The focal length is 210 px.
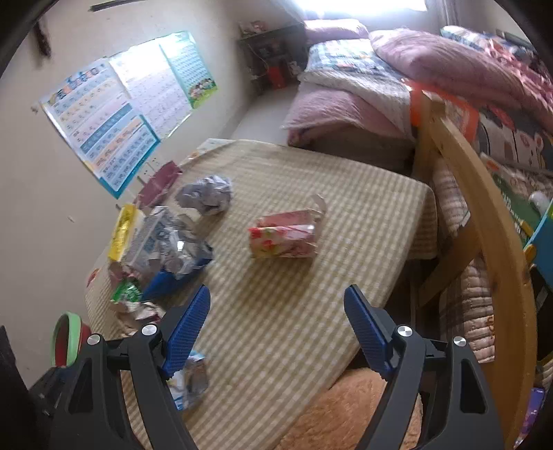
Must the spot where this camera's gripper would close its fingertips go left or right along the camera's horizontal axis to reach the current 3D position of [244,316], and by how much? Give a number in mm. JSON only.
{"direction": "left", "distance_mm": 36}

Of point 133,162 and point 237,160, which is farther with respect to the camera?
point 133,162

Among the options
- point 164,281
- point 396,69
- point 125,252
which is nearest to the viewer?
point 164,281

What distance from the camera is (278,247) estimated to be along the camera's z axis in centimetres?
22.3

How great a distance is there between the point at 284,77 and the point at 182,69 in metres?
1.381

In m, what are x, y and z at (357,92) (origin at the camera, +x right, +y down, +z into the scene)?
(0.160, -0.279, 0.332)

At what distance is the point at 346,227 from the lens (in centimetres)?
24.4

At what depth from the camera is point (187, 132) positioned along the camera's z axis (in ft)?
3.529

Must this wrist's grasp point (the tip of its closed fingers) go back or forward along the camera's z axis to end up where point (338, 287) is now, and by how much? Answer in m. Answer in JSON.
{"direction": "forward", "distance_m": 0.077}

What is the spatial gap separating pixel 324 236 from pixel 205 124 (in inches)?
52.40

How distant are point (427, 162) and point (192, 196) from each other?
1.330 feet

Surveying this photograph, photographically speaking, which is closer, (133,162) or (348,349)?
(348,349)

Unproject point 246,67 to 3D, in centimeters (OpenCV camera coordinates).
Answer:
(-32.1, -174.0, 171.3)

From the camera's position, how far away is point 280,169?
0.347 m

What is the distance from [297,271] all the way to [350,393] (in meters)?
0.142

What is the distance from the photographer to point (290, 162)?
350 mm

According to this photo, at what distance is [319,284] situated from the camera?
0.707ft

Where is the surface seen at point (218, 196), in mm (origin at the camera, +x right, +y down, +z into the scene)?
(-84, -54, 299)

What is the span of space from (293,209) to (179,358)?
0.799ft

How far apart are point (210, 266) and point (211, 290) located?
36mm

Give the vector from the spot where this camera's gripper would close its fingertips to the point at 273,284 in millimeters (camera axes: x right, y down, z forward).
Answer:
(-4, 20, 103)

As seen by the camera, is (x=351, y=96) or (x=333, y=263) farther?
(x=351, y=96)

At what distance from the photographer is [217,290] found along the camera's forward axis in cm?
24.9

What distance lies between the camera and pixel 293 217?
0.802 ft

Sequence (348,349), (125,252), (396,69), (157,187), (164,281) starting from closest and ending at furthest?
(348,349) < (164,281) < (125,252) < (157,187) < (396,69)

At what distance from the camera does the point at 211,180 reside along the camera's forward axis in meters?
0.285

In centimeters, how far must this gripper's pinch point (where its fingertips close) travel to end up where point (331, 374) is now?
10.8
